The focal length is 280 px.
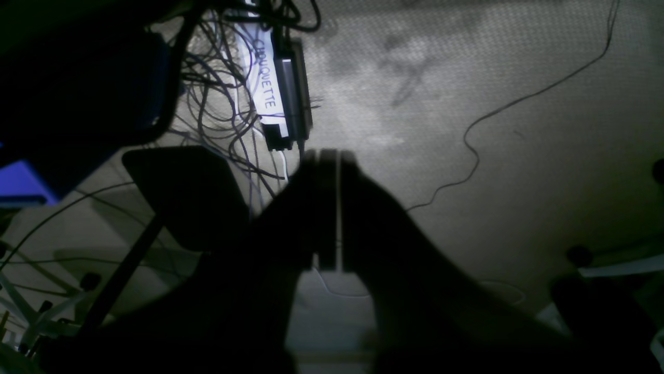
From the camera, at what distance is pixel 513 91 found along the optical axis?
598 mm

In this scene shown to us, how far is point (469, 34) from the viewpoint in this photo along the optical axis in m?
0.53

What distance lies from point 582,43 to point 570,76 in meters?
0.06

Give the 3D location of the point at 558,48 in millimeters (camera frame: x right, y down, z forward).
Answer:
(436, -268, 543)

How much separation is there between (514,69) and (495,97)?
61 mm

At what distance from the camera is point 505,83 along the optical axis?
0.59m

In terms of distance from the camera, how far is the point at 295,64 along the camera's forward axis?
561 mm

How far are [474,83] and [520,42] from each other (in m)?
0.10

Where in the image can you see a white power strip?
[267,89]

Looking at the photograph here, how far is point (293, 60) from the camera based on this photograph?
0.56m

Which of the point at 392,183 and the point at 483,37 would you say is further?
the point at 392,183

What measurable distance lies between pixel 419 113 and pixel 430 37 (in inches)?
6.04

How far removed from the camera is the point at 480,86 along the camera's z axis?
1.948 ft

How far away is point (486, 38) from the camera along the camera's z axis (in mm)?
539

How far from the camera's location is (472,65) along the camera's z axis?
1.864 feet

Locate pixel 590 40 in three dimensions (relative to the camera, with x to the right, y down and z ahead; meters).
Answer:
(0.490, -0.279, 0.533)

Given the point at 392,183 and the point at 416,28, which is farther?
the point at 392,183
